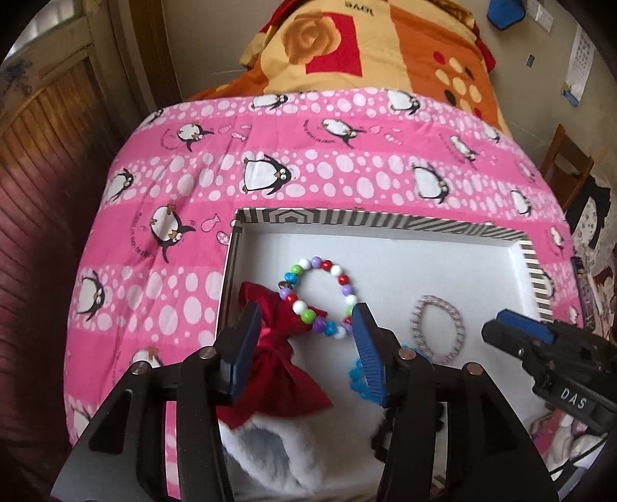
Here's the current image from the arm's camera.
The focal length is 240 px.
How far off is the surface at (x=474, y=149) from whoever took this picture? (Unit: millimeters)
approx. 276 millimeters

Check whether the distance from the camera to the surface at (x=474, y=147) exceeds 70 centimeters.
no

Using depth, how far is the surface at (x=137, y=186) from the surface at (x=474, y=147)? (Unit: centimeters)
approx. 47.0 centimeters

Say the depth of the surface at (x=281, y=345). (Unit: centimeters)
approx. 13.8 centimeters

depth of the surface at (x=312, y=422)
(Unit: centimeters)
approx. 14.3 centimeters

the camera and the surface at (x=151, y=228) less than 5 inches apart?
no

